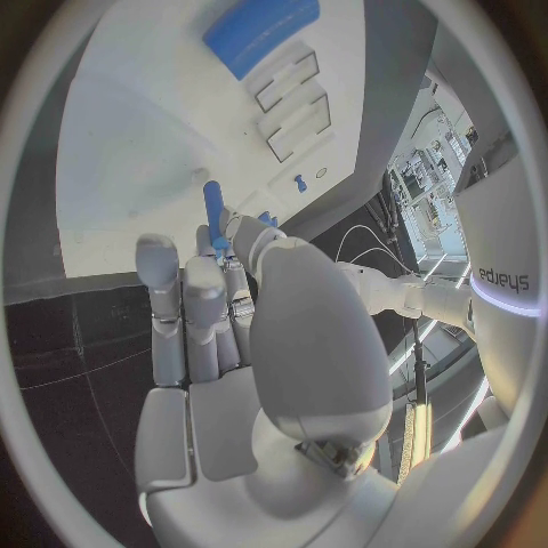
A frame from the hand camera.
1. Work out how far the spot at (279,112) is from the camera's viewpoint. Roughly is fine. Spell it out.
One hundred six millimetres
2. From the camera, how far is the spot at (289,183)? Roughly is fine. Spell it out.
Two hundred thirty-one millimetres
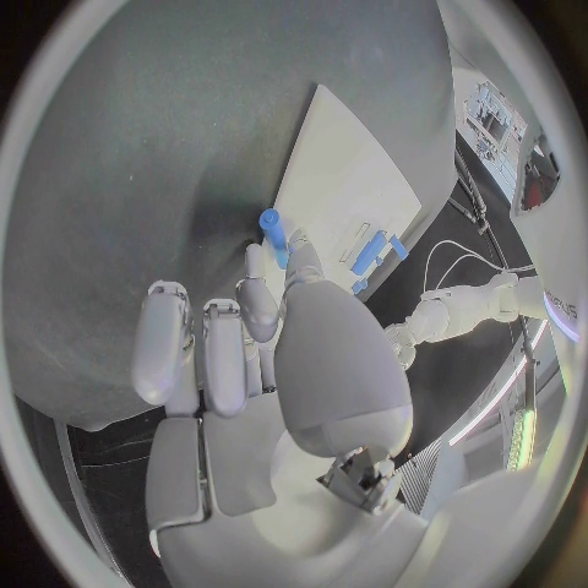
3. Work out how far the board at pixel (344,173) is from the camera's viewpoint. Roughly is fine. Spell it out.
One hundred twenty-one millimetres
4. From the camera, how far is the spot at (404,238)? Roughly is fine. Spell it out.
Four hundred twenty millimetres
